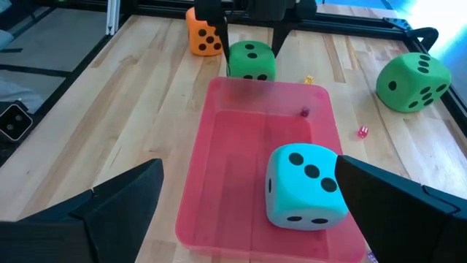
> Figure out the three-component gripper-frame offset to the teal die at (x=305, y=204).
62 mm to the right, 96 mm down and 100 mm forward in the gripper frame.
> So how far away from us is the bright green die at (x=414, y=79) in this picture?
It's 390 mm away.
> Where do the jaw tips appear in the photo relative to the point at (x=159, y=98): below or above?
The jaw tips appear below the point at (x=159, y=98) in the photo.
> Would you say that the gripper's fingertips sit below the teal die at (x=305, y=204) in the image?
No.
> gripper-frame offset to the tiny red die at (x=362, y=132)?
The TCP reaches the tiny red die at (x=362, y=132) after a tool-frame translation of 206 mm to the right, 86 mm down and 272 mm forward.
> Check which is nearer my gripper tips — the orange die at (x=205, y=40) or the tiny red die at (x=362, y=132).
Closer one's the tiny red die.
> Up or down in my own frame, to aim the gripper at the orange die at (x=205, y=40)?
In the gripper frame, the vertical direction toward the orange die at (x=205, y=40) is up.
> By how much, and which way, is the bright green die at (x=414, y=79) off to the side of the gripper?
Something like 291 mm to the right.
